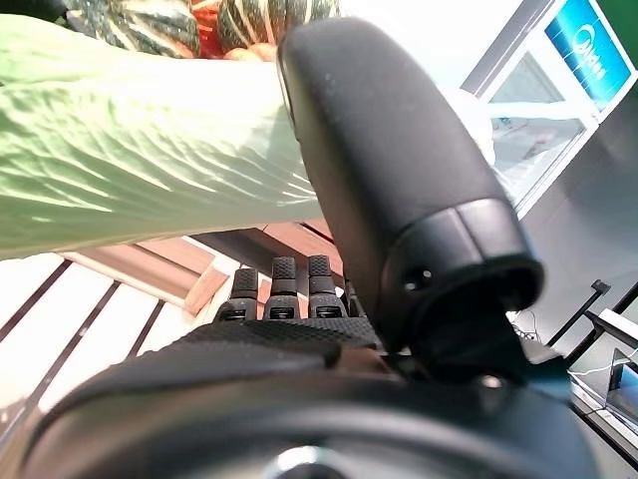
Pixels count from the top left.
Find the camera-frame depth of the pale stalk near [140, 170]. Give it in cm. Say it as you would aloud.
Twelve centimetres
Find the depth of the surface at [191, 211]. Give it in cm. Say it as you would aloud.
Fourteen centimetres
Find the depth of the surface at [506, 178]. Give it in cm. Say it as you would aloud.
One hundred forty-one centimetres
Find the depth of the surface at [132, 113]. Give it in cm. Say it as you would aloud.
Twelve centimetres
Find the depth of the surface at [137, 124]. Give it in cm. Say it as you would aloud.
Twelve centimetres
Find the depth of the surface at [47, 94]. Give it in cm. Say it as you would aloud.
Eleven centimetres
